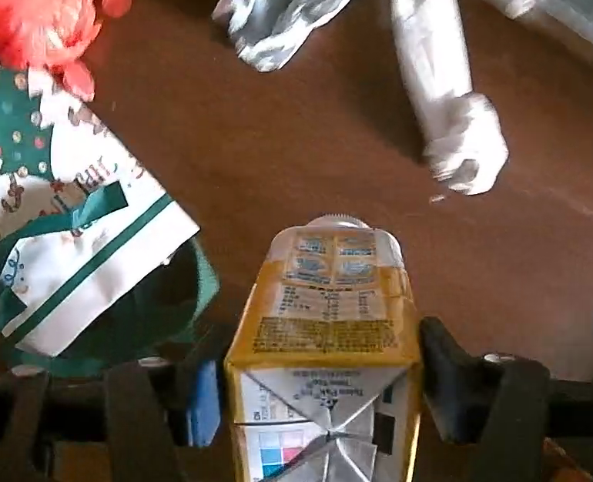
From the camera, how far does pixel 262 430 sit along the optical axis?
11.9cm

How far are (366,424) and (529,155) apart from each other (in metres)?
0.310

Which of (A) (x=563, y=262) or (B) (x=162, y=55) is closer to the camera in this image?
(B) (x=162, y=55)

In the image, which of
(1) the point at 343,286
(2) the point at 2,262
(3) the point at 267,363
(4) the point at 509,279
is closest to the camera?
(3) the point at 267,363

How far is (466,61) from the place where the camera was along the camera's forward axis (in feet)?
1.163

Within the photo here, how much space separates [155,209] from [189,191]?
31 millimetres

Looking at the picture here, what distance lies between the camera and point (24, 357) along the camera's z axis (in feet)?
1.064

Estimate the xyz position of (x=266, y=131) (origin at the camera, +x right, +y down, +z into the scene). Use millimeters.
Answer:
(-19, -66, 344)

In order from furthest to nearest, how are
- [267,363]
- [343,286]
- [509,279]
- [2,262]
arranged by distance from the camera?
[509,279], [2,262], [343,286], [267,363]

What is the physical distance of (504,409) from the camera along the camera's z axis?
8.1 cm

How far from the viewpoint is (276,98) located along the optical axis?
34.2cm

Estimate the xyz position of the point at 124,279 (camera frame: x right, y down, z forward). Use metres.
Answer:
(-0.100, 0.024, 0.324)

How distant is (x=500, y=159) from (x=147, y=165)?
22.0 cm

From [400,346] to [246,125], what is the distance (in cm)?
24.7

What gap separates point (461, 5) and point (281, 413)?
32.0 cm

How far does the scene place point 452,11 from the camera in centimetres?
34.0

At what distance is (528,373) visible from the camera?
9.2cm

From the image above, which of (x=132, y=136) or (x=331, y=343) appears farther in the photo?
(x=132, y=136)

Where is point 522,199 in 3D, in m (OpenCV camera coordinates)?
(0.157, -0.028, 0.378)

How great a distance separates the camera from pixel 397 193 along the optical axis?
0.364m

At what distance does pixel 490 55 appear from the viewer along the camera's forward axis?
0.357 m

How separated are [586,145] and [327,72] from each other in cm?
20.0

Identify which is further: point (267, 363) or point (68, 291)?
point (68, 291)
